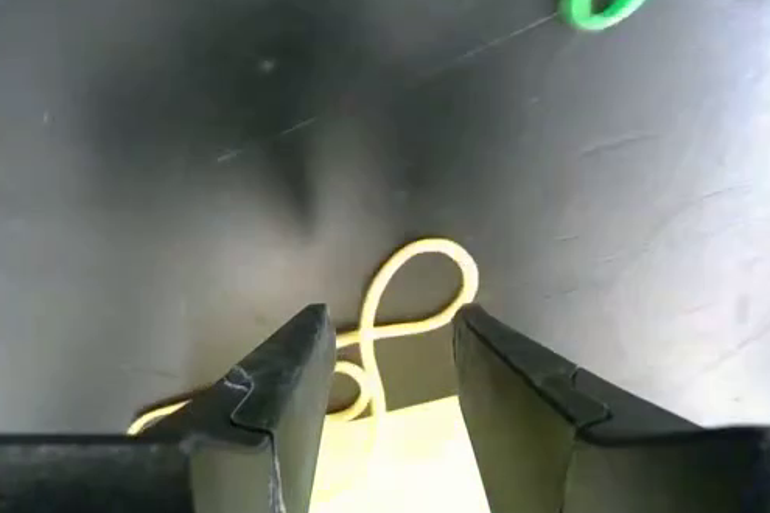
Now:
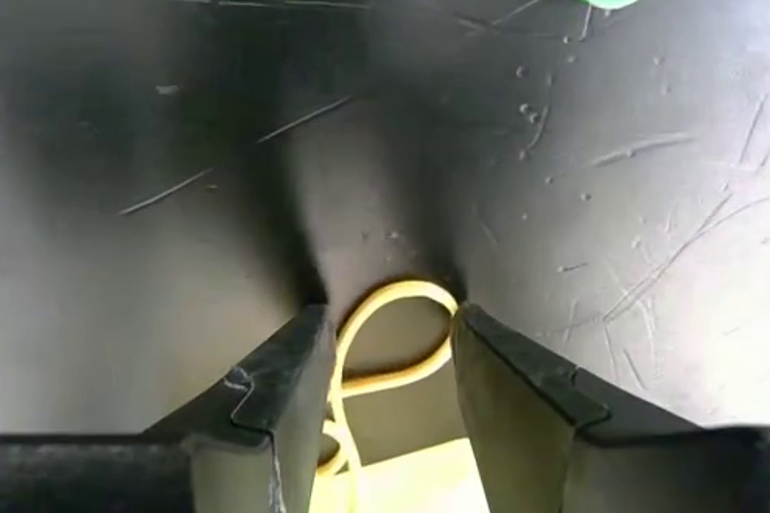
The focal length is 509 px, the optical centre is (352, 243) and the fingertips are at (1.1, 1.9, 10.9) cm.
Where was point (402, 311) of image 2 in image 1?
[424, 265]
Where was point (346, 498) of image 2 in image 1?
[366, 443]
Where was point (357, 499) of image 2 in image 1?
[378, 444]
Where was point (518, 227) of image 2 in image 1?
[518, 202]
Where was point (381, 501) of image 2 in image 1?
[404, 446]
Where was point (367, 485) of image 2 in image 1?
[390, 430]
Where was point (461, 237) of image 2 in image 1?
[472, 205]
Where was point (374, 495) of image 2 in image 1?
[397, 440]
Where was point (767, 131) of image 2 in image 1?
[721, 135]
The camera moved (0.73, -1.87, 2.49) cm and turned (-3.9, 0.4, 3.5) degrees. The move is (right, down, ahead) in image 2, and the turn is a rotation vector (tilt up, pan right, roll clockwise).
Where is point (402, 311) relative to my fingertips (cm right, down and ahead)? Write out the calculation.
Match in image 1: (424, 265)
Lens distortion: small
With the camera's turn undone = (424, 265) rotated by (3.9, -0.4, -3.5) degrees = (421, 226)
Disparity in y = 226 - 311 = -85 px
Pixels from centre = 226 - 243 = -17 px
Depth = (focal length * move down - pixels from centre * move ahead) / disparity = (509 * (-1.87) - (-17) * 2.49) / (-85) = (-951.83 - (-42.33)) / (-85) = -909.5 / (-85) = 10.7 cm
Right of the camera = (x - centre x) * depth / focal length = (402 - 352) * 10.7 / 509 = 1.1 cm
Down from the camera = (y - centre y) * depth / focal length = (311 - 243) * 10.7 / 509 = 1.4 cm
From the fingertips = (right, down, depth) - fingertips = (1.1, 1.4, 10.7) - (1.1, 1.9, 10.9) = (0.0, -0.5, -0.2) cm
Is that point where the fingertips would close? yes
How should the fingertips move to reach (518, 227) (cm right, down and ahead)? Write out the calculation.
Match in image 1: (518, 202)
Lens distortion: small
With the camera's turn undone = (518, 202) rotated by (3.9, -0.4, -3.5) degrees = (512, 157)
Disparity in y = 157 - 227 = -70 px
Pixels from centre = 157 - 243 = -86 px
Depth = (focal length * move down - pixels from centre * move ahead) / disparity = (509 * (-1.87) - (-86) * 2.49) / (-70) = (-951.83 - (-214.14)) / (-70) = -737.69 / (-70) = 10.5 cm
Right of the camera = (x - centre x) * depth / focal length = (518 - 352) * 10.5 / 509 = 3.4 cm
Down from the camera = (y - centre y) * depth / focal length = (227 - 243) * 10.5 / 509 = -0.3 cm
From the fingertips = (right, down, depth) - fingertips = (3.4, -0.3, 10.5) - (1.1, 1.9, 10.9) = (2.3, -2.2, -0.4) cm
Is that point where the fingertips would close? no
